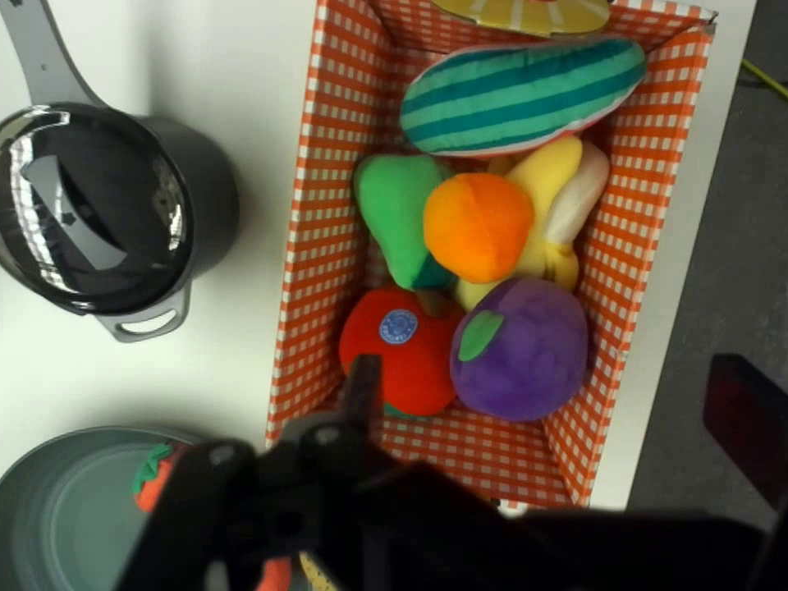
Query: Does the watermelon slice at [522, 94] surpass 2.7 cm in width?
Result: yes
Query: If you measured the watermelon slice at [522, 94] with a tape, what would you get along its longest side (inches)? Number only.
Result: 5
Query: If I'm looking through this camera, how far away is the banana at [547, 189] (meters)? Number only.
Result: 0.31
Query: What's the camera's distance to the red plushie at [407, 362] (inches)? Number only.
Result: 13
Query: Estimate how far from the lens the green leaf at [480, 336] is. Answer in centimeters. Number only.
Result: 29
